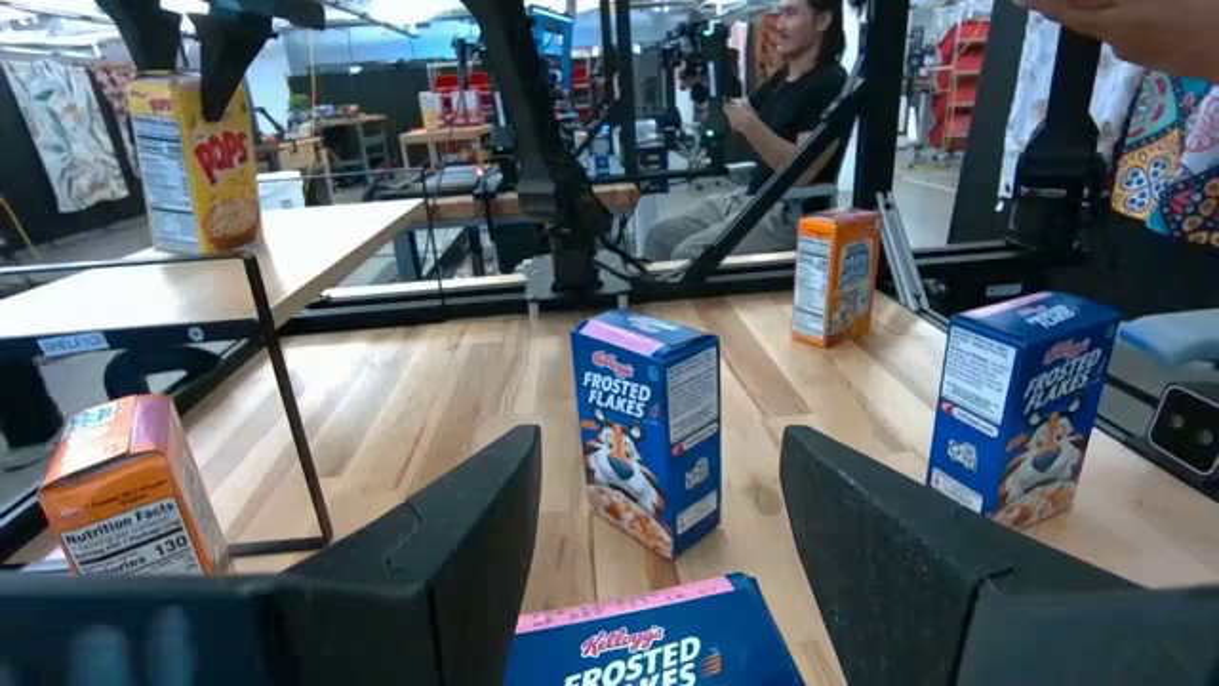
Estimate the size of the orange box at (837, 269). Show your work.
Actual span ≈ 13.0 cm
Edge pixels: (832, 346), (842, 209)
Apparent span = √((842 − 832)² + (346 − 209)²) = 137 px
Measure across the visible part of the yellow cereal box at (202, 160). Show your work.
Actual span ≈ 8.6 cm
Edge pixels: (142, 167), (254, 155)
Apparent span = √((254 − 142)² + (167 − 155)²) = 113 px
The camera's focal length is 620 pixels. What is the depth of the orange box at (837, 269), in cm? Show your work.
Distance from the camera = focal length × actual span ÷ apparent span = 620 × 13.0 ÷ 137 = 58.8 cm
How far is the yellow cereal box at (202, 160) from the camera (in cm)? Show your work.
Distance from the camera = focal length × actual span ÷ apparent span = 620 × 8.6 ÷ 113 = 47.2 cm
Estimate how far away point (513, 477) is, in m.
0.08
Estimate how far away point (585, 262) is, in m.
0.75
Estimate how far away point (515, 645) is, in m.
0.14
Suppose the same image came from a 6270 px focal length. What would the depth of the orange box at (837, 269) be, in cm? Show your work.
Distance from the camera = focal length × actual span ÷ apparent span = 6270 × 13.0 ÷ 137 = 595.0 cm
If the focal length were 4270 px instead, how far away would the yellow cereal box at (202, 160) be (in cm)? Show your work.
Distance from the camera = focal length × actual span ÷ apparent span = 4270 × 8.6 ÷ 113 = 325.0 cm
